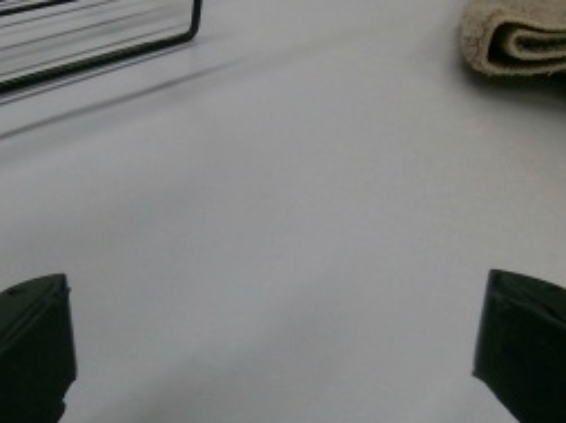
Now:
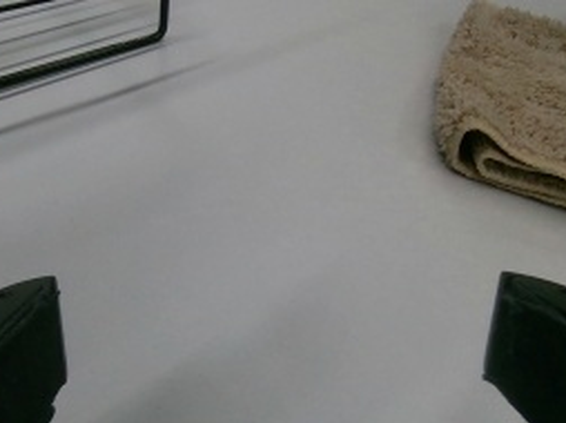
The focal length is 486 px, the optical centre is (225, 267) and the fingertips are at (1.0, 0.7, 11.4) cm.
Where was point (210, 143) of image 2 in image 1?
[243, 139]
